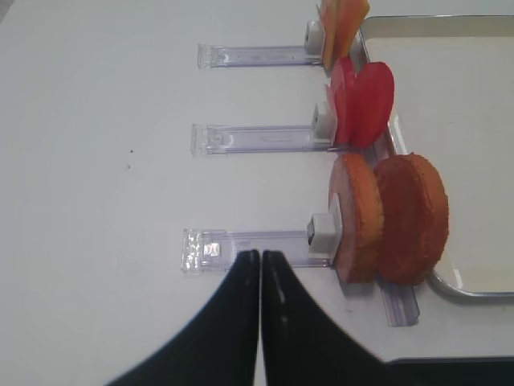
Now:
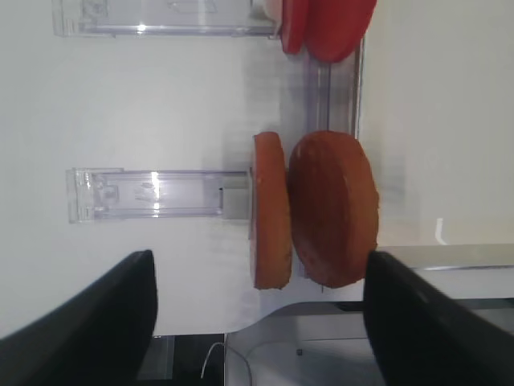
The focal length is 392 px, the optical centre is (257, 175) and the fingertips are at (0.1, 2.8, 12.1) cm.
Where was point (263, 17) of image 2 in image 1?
[322, 137]
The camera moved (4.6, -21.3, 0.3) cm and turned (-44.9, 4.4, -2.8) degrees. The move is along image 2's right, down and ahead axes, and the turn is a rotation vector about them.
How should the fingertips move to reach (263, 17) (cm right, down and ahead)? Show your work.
Same point in image 1: (322, 137)
Lens distortion: small
Corrected for the turn = (322, 137) rotated by (44.9, -4.4, 2.8) degrees = (330, -290)
Shift in y = -290 - 17 = -307 px
Pixels from centre = -290 - 175 = -465 px
Depth = (focal length * move down - pixels from centre * move ahead) / shift = (392 * (-21.3) - (-465) * 0.3) / (-307) = (-8349.6 - (-139.5)) / (-307) = -8210.1 / (-307) = 26.7 cm
Right of the camera ~ 0.4 cm
Down from the camera ~ -10.6 cm
Offset = (right, down, depth) - fingertips = (0.4, -10.6, 26.7) - (0.1, 2.8, 12.1) = (0.3, -13.4, 14.6) cm
Is that point where the fingertips would close? no
